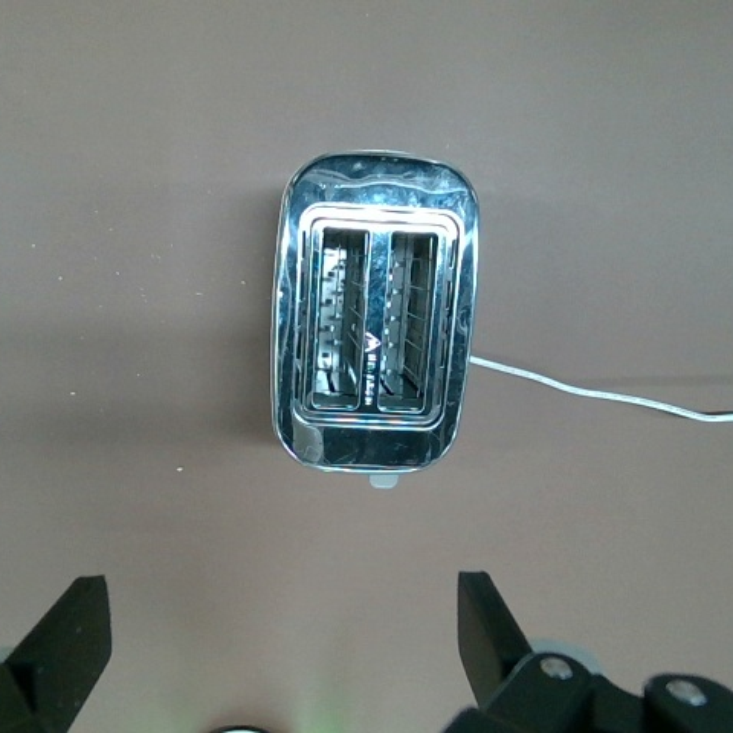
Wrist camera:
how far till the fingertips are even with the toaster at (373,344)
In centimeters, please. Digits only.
30.2
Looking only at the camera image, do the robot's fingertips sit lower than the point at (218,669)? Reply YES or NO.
NO.
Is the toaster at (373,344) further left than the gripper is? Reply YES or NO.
NO.
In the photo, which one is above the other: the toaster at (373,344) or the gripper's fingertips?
The toaster at (373,344).
